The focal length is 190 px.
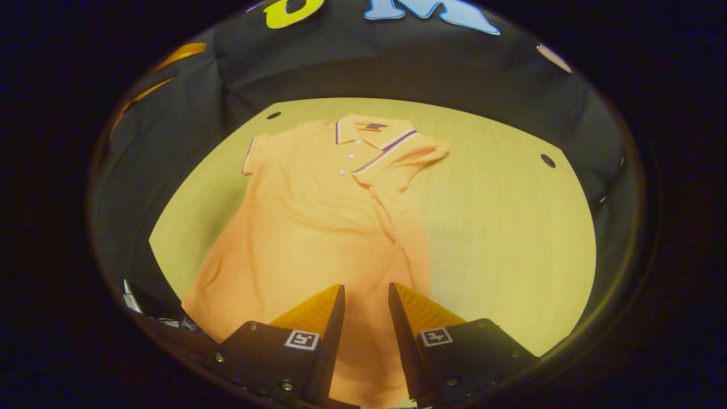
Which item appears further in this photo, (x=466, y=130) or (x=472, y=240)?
(x=466, y=130)

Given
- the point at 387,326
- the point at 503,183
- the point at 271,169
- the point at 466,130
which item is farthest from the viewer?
the point at 466,130

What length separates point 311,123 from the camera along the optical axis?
372mm

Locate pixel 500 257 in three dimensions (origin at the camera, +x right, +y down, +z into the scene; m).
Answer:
(0.170, 0.068, 0.174)

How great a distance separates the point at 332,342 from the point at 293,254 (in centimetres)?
14.4

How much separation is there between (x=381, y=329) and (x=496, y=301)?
0.137m

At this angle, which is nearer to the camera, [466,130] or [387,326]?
[387,326]

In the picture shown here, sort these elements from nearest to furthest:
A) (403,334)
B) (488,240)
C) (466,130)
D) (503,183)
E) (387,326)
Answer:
(403,334), (387,326), (488,240), (503,183), (466,130)

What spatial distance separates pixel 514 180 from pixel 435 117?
270 millimetres

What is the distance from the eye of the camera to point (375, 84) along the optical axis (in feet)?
1.434

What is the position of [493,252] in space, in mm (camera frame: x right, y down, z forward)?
(161, 61, 179)

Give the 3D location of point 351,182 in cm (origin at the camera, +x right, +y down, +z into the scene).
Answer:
(-1.8, -4.5, 26.0)

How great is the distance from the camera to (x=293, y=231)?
21.6 cm

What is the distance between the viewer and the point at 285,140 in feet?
1.144

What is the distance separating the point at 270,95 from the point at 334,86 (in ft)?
1.037

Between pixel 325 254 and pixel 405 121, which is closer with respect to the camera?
pixel 325 254

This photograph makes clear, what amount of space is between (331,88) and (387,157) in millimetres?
475

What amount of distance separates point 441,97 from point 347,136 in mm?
343

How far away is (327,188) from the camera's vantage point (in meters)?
0.257

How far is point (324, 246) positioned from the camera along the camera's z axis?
20.2 centimetres

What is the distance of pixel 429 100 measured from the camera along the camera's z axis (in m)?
0.435

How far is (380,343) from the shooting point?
134 millimetres

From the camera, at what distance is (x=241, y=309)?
15.3cm
